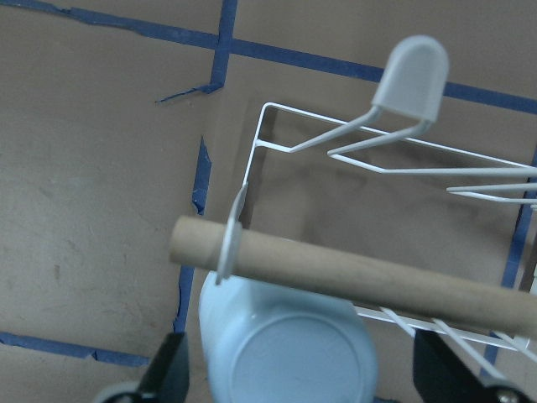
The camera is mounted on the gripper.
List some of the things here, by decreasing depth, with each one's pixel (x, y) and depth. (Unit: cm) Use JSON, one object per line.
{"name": "white wire rack", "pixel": [461, 337], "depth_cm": 29.3}
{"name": "blue tape", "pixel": [6, 338], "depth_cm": 28.9}
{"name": "blue tape", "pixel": [518, 243], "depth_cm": 28.7}
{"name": "blue tape", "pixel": [200, 186], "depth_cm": 27.9}
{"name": "blue tape", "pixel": [452, 90], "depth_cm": 27.4}
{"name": "blue tape", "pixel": [222, 50], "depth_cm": 26.9}
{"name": "blue tape", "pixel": [240, 47], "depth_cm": 26.9}
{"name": "blue tape", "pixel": [173, 34], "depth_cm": 26.7}
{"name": "wooden dowel", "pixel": [196, 243], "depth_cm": 10.6}

